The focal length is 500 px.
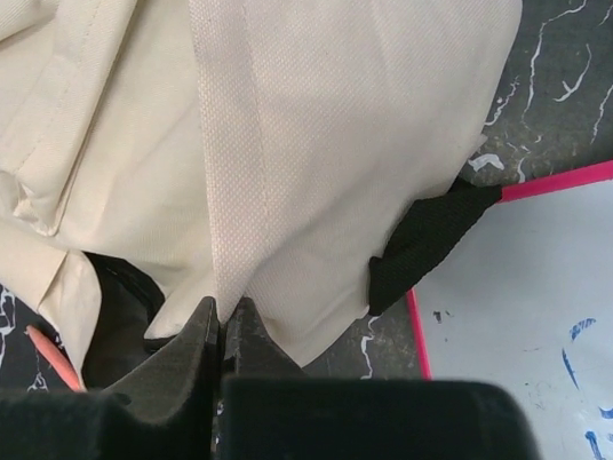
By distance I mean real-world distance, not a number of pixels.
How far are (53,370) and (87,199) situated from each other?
19.3 cm

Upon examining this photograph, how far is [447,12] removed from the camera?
0.162 m

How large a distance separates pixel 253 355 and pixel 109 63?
0.182m

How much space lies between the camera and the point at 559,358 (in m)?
0.193

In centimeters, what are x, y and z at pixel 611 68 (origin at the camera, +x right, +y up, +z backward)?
(14.1, 7.5, -25.0)

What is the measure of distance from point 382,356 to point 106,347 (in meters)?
0.180

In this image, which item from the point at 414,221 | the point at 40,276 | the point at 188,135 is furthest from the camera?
the point at 40,276

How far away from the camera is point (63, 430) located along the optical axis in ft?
0.097

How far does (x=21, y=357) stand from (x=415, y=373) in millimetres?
305

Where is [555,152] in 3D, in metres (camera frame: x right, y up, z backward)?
(0.121, 0.038, -0.259)

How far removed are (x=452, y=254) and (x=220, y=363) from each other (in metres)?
0.166

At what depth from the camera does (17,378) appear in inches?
14.81

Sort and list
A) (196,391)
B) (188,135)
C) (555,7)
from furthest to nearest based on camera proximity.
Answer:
(555,7), (188,135), (196,391)

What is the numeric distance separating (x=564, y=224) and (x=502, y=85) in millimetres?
106

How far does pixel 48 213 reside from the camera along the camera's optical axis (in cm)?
24.6

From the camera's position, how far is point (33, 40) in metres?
0.238

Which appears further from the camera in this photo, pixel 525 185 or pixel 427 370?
pixel 427 370

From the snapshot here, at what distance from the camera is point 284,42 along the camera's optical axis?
5.19 inches

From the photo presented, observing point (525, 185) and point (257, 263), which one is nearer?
point (257, 263)

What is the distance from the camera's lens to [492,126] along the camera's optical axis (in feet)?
0.873

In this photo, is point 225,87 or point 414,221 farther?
point 414,221

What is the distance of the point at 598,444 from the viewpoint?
185mm

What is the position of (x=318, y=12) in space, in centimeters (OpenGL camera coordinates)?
(0.3, 5.9, -13.8)
